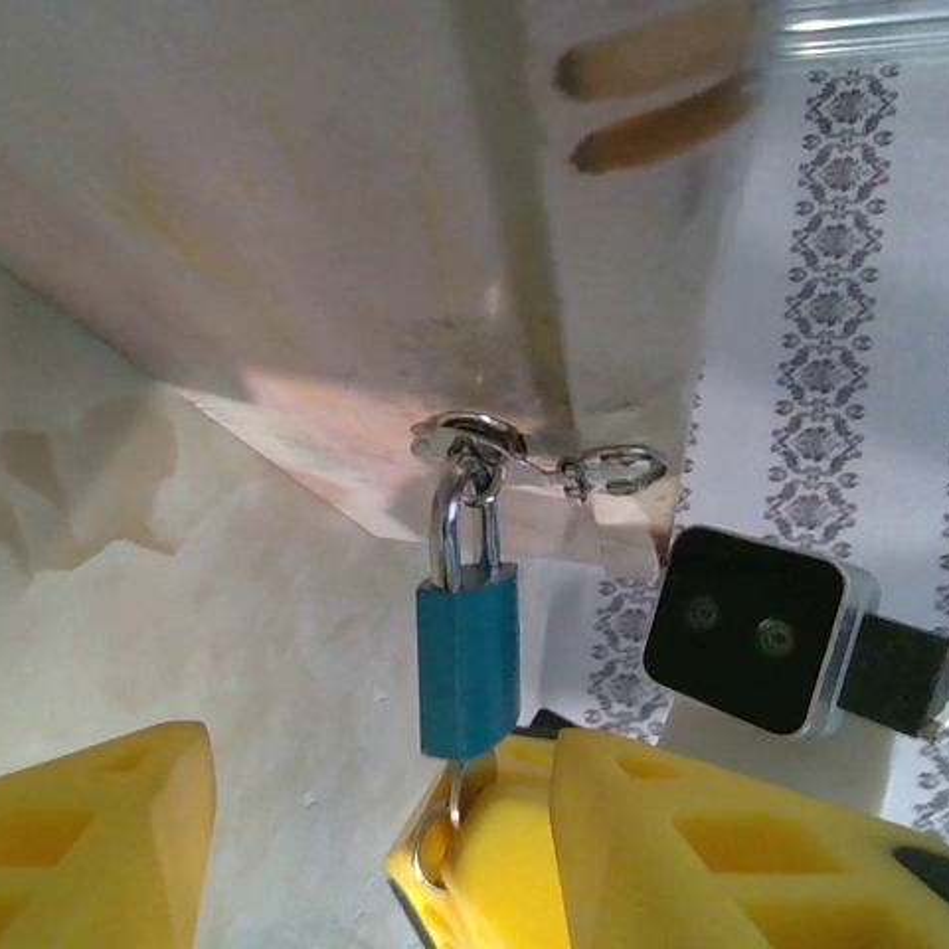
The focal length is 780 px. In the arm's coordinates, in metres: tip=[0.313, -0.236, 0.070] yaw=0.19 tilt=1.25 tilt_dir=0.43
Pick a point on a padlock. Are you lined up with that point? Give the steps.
Padlock: pixel (465, 602)
Going straight down, the gripper lands at: (25, 689)
Gap right in the image ≈ 0.021 m
Gap up in the image ≈ 0.013 m
Image right, in the arm's axes = (cos(yaw), sin(yaw)) = (cos(0.19), sin(0.19)) = (0.982, 0.189)
Image up, in the arm's axes = (-sin(yaw), cos(yaw)) = (-0.189, 0.982)
Move = gap right · image right + gap up · image up = 0.021 · (0.982, 0.189) + 0.013 · (-0.189, 0.982) = (0.018, 0.017) m
Target = tip + move = (0.313, -0.236) + (0.018, 0.017) = (0.331, -0.219) m
Length of the move = √(0.018² + 0.017²) = 0.025 m
Lined up (within 0.02 m)? 0.025 ≥ 0.02, so no
